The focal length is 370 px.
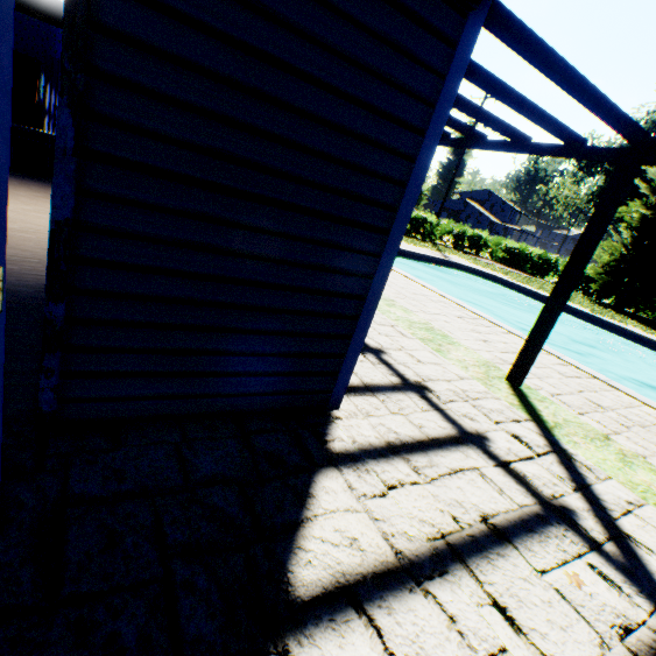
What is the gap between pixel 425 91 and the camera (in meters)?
2.26

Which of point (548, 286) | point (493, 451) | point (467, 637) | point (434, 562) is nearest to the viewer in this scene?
point (467, 637)

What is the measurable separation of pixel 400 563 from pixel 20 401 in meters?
2.37

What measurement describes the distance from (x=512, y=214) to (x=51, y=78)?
267 feet

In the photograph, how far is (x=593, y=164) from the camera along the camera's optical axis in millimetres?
35993

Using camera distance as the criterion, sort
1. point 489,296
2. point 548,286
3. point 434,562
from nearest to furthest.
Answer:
point 434,562 < point 489,296 < point 548,286

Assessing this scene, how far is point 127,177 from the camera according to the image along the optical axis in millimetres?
1712

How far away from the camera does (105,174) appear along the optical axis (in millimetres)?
1663

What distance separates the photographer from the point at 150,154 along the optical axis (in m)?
1.71

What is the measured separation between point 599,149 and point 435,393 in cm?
348

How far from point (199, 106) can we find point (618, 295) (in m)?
26.3

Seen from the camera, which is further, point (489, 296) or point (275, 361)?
point (489, 296)

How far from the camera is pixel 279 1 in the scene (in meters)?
1.68

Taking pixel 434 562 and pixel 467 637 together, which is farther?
pixel 434 562

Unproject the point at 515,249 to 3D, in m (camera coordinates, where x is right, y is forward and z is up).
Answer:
(14.63, 29.59, 6.20)

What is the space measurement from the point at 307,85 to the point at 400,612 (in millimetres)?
2648

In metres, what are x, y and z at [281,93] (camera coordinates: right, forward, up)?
(-0.24, 1.87, 1.22)

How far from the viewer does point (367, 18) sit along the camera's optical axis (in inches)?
75.0

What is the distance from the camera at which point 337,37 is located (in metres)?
1.88

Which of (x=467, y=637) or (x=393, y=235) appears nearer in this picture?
(x=467, y=637)

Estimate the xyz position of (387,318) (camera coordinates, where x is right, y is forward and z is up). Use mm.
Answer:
(969, 6196, 171)

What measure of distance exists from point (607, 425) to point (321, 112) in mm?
5089

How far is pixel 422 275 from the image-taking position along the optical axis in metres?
18.8
